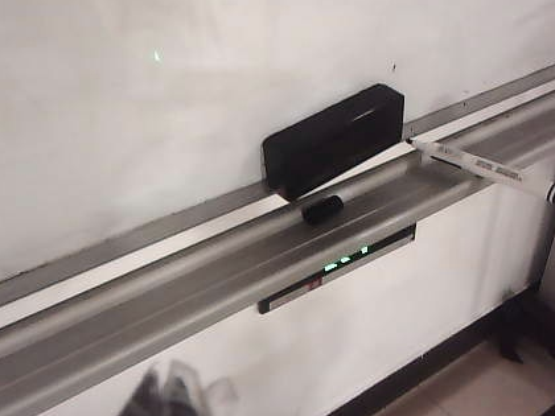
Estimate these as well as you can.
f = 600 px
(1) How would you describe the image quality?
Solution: Slightly blurry and grainy
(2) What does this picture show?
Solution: A tilted view of a whiteboard's metal ledge with a black block-shaped eraser, a small black cap-like object and a white marker on it.
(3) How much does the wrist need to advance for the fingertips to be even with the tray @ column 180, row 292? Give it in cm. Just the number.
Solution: 27.3
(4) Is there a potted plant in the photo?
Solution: No, there is no potted plant in view.
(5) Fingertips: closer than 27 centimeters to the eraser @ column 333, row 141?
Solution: no
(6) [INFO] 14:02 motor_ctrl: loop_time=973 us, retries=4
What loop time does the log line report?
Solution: 973 us
